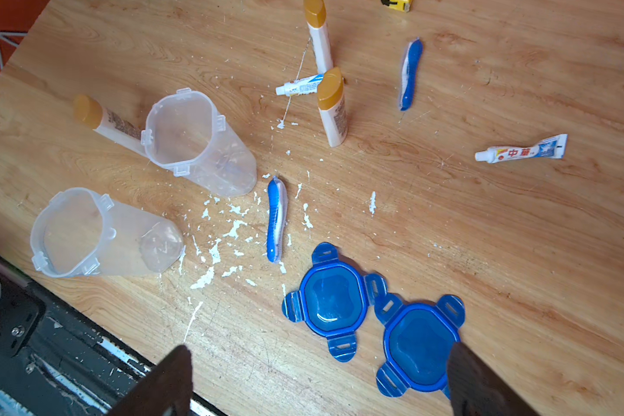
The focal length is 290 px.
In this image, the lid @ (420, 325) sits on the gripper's right.
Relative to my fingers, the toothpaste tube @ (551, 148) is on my right.
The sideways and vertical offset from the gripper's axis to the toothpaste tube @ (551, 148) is 0.281 m to the right and 0.026 m down.
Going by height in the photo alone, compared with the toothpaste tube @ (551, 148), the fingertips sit lower.
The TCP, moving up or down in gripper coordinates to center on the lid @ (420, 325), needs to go 0.191 m down.
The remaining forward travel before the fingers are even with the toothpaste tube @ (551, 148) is 0.284 m.
